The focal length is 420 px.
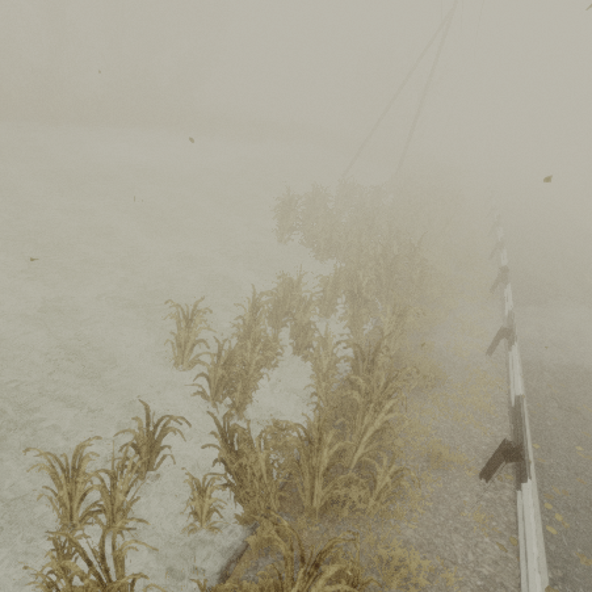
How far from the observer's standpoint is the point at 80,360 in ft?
27.6

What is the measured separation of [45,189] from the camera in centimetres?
1656

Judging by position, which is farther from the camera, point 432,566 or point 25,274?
point 25,274

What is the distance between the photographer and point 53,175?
60.0ft

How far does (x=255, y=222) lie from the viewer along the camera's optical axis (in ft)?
63.6

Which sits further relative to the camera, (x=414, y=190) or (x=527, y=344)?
(x=414, y=190)

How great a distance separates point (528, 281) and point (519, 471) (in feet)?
43.4

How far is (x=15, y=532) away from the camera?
5.07 meters

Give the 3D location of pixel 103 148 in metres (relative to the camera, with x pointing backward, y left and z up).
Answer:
(-24.51, 11.57, 8.72)

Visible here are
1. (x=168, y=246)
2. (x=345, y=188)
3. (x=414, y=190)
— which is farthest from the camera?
(x=414, y=190)

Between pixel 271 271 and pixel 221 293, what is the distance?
283 centimetres

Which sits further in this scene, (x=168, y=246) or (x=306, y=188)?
(x=306, y=188)

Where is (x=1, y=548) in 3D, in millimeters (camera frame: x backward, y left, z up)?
(-4852, 3819, -3273)

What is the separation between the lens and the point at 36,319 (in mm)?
9210

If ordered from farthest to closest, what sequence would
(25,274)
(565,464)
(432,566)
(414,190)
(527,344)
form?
(414,190), (527,344), (25,274), (565,464), (432,566)

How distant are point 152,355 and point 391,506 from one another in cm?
578

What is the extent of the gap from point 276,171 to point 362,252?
1825 cm

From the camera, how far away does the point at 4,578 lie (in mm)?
4574

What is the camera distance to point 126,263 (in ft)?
42.3

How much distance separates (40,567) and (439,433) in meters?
7.10
